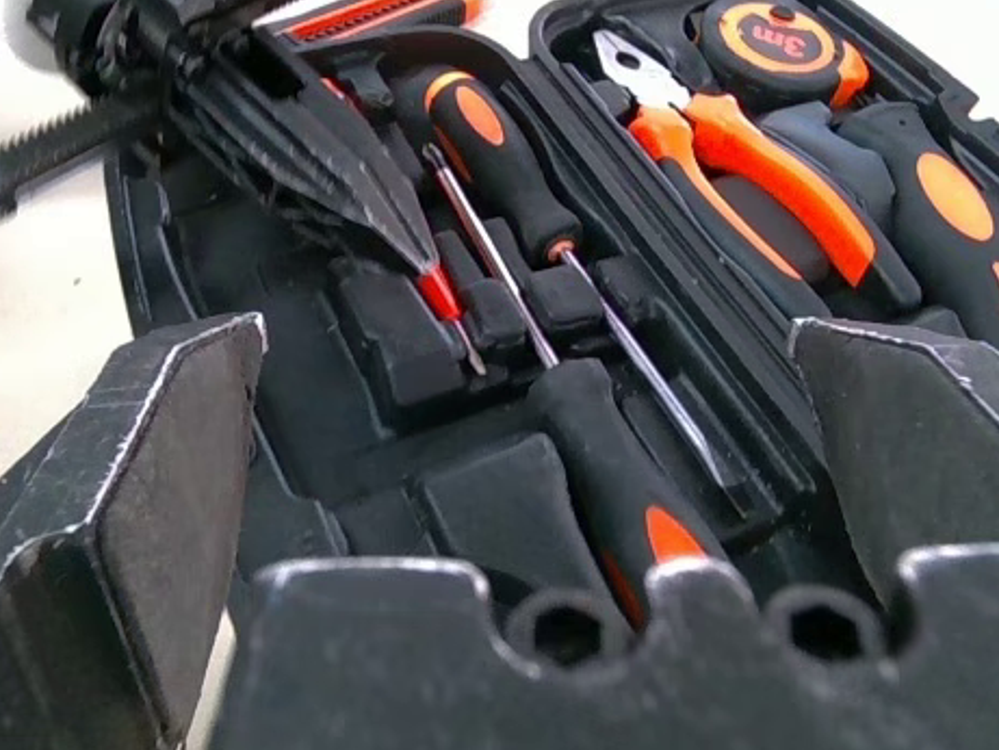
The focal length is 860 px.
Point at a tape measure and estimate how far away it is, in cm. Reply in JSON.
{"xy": [766, 44], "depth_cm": 24.8}
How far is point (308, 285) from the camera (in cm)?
19.1
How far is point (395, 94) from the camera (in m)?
0.23
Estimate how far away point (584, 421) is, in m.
0.16
